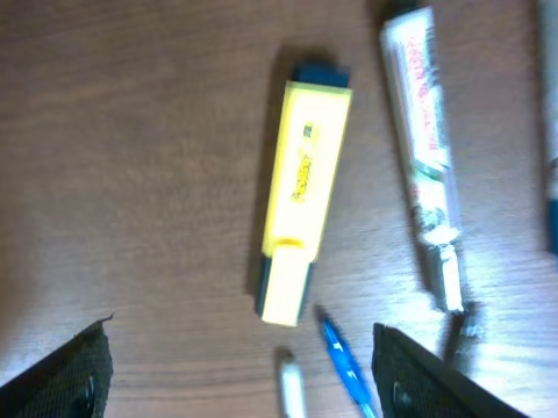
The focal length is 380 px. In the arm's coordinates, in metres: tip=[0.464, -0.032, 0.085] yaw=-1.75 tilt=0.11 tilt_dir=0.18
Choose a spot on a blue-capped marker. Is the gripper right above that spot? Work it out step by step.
Blue-capped marker: pixel (338, 350)
Spot straight below the gripper: (252, 219)
Offset right in the image ≈ 0.046 m
Offset up in the image ≈ -0.069 m
Image right, in the arm's axes = (cos(yaw), sin(yaw)) = (cos(-1.75), sin(-1.75)) = (-0.178, -0.984)
Image up, in the arm's axes = (-sin(yaw), cos(yaw)) = (0.984, -0.178)
Move = offset right × image right + offset up × image up = 0.046 × (-0.178, -0.984) + (-0.069) × (0.984, -0.178) = (-0.076, -0.033) m
New position = tip + move = (0.464, -0.032) + (-0.076, -0.033) = (0.388, -0.065) m
Distance to move = √((-0.076)² + (-0.033)²) = 0.083 m
Lined up (within 0.02 m)? 0.083 ≥ 0.02, so no
